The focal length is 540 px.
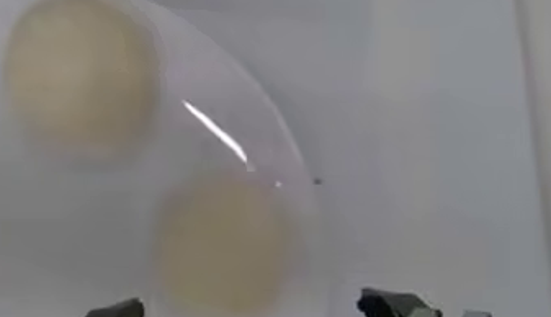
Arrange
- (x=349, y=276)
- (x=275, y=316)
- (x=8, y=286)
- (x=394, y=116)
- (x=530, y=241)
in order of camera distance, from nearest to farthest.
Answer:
(x=8, y=286)
(x=275, y=316)
(x=349, y=276)
(x=394, y=116)
(x=530, y=241)

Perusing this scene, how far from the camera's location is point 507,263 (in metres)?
0.438

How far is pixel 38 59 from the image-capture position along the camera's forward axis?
0.288m

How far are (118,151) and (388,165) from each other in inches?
7.77

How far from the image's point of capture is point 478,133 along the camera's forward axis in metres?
0.447

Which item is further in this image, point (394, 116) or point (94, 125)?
point (394, 116)

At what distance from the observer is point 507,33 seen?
1.582 ft

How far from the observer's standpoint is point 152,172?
31.2 cm

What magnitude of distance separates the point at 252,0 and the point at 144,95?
0.111m

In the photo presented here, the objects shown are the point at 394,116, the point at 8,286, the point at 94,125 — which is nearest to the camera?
the point at 8,286

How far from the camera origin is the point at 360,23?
41.3 cm

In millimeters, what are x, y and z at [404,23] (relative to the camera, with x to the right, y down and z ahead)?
(99, -104, 432)

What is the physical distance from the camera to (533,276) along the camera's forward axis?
1.471 feet

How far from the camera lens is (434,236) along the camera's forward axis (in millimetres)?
410

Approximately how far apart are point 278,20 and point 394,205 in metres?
0.155

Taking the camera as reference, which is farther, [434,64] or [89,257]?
[434,64]

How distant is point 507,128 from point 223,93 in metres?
0.257

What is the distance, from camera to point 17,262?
27.1 centimetres

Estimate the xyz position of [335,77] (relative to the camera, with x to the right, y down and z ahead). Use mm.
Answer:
(42, -57, 394)

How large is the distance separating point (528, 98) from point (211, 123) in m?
0.295

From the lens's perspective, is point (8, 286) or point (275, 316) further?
point (275, 316)

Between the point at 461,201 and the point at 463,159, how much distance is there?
34 mm

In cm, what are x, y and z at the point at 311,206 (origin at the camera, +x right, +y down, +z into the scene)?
(2.3, 3.2, 36.1)
